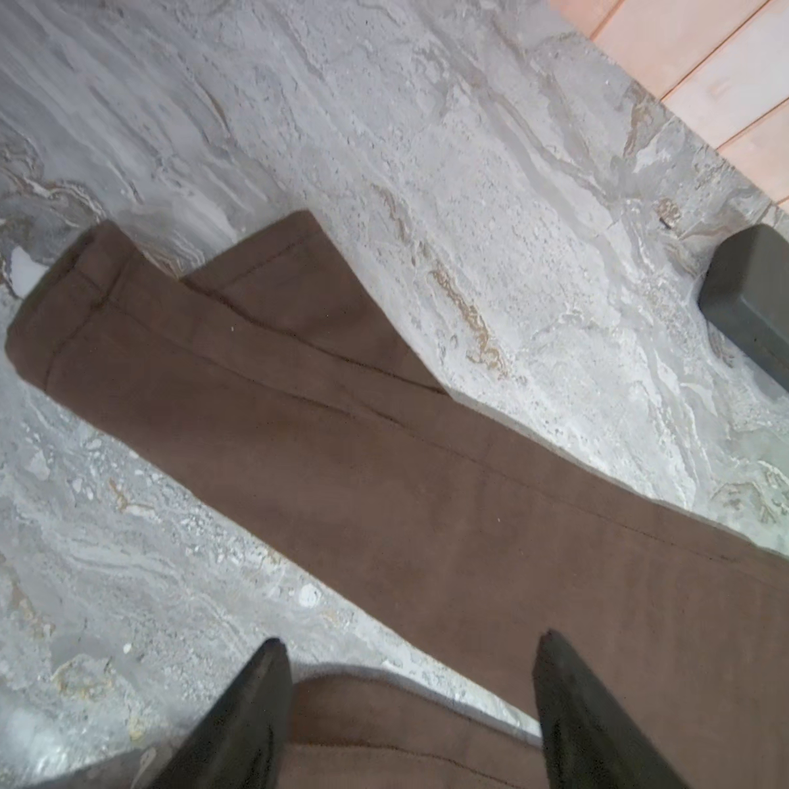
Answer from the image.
Image question: is the dark grey case at (768, 300) up or down from the cloth at (781, 678)?
[A] down
[B] up
[B]
Is the dark grey case at (768, 300) to be moved right or left in the image to line up with the gripper, which stays still?
[A] right
[B] left
[B]
From the camera's viewpoint, is the gripper to the left of the cloth at (781, 678)?
[A] No
[B] Yes
[B]
